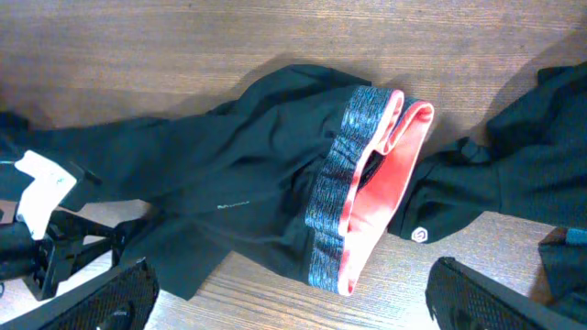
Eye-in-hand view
**Which side of the dark garment located at (x=518, y=178) would you tap to send it away from the middle of the picture, left or right?**
Left.

**If you covered the half of the photo that doesn't show the part of the dark garment located at (x=518, y=178), which half would stay visible, left or right?**
Right.

